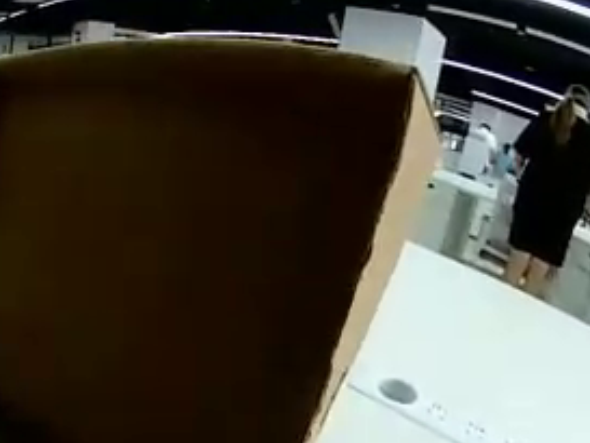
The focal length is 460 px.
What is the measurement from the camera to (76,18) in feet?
19.573

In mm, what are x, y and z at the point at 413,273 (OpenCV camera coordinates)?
(213, 86, 799)

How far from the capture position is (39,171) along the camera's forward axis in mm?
186

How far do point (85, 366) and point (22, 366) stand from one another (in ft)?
0.183

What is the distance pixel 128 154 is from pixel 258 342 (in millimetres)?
83

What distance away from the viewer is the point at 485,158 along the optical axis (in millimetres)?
5281

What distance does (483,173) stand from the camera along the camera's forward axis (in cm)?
526.9

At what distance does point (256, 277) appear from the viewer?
0.128 meters

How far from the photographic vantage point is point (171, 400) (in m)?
0.137

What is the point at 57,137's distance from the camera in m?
0.180

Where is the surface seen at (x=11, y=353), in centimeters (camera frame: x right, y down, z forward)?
(-14.1, 5.9, 18.9)

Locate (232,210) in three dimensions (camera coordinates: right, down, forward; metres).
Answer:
(-0.018, -0.003, 0.133)

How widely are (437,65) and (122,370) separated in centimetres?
648.4

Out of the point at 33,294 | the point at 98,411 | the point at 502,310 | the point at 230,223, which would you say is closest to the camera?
the point at 230,223

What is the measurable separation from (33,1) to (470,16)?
5.599 meters

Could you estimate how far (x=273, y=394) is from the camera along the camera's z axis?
12.0 centimetres

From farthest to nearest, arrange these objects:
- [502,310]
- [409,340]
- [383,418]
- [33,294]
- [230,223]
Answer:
[502,310], [409,340], [383,418], [33,294], [230,223]

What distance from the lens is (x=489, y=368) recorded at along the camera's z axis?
1.668 ft

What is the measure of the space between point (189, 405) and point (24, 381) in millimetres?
110

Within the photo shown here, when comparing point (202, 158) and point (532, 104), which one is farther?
point (532, 104)

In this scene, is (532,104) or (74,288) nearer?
(74,288)

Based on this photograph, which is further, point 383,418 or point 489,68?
point 489,68

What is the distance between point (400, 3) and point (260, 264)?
5.960 meters
